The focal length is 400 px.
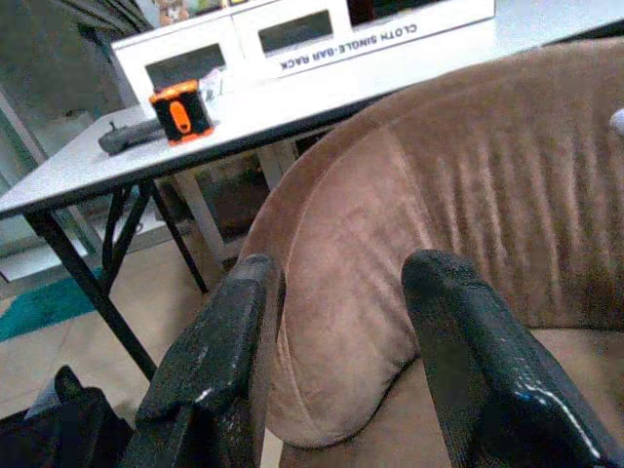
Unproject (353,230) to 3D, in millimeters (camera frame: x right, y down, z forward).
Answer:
(50, -5, 513)

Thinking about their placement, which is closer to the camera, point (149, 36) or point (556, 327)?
point (556, 327)

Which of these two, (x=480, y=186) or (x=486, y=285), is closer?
(x=486, y=285)

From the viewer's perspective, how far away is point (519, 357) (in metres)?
0.059

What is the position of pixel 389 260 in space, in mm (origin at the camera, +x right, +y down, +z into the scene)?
(101, 36, 534)

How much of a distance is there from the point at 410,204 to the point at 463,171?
8.6cm

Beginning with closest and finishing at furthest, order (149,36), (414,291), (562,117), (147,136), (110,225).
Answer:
(414,291) < (562,117) < (147,136) < (110,225) < (149,36)

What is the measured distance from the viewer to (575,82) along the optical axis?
0.519 metres

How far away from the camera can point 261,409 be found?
0.071 meters

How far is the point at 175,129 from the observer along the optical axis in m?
0.677

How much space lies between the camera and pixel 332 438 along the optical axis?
502 millimetres

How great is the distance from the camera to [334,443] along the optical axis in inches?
20.89

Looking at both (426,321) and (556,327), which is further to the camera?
(556,327)

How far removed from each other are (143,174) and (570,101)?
2.110 feet

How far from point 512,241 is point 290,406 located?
0.368 metres

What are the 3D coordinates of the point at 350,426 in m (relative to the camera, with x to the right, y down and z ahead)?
(0.047, 0.249, 0.510)

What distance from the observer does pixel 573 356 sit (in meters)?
0.542

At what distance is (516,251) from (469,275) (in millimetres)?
531

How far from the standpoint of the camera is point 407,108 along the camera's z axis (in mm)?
575

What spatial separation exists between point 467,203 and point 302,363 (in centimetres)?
31.0

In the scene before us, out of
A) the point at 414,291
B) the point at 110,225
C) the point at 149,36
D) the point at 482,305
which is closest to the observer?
the point at 482,305

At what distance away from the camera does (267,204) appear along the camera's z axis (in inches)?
21.74

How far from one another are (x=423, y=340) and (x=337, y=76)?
2.643 ft
